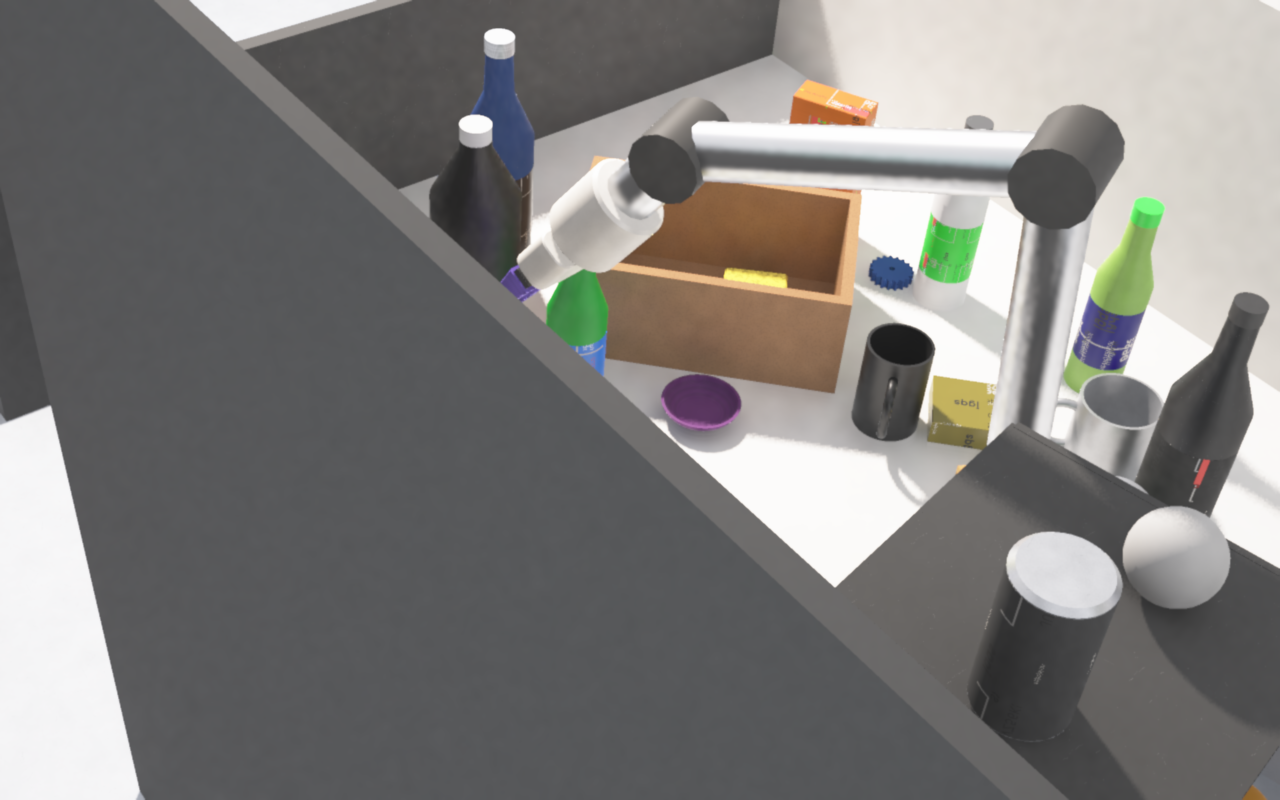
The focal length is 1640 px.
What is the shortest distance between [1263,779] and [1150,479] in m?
0.396

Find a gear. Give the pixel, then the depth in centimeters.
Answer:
(891,272), 188.8 centimeters

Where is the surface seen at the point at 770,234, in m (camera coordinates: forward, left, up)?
(1.850, -0.147, 0.186)

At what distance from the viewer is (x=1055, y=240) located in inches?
45.33

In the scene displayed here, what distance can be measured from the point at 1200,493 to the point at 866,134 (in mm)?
538

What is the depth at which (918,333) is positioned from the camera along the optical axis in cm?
167.2

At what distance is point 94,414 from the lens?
169.5 centimetres

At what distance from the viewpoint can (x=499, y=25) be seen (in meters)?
1.917

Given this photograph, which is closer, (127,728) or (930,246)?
(930,246)

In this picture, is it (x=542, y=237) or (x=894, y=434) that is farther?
(x=894, y=434)

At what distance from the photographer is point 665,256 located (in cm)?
189.3

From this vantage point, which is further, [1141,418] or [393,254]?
[1141,418]

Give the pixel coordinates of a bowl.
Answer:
(701, 402)

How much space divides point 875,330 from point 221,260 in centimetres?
71.7

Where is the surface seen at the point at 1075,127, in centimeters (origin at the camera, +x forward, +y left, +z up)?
(112.2, -29.7, 18.6)

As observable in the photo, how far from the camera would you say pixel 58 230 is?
153.2 cm

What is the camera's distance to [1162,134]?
5.870 ft

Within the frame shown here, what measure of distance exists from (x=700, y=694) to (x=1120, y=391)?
94.3 centimetres

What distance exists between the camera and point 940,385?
5.647ft
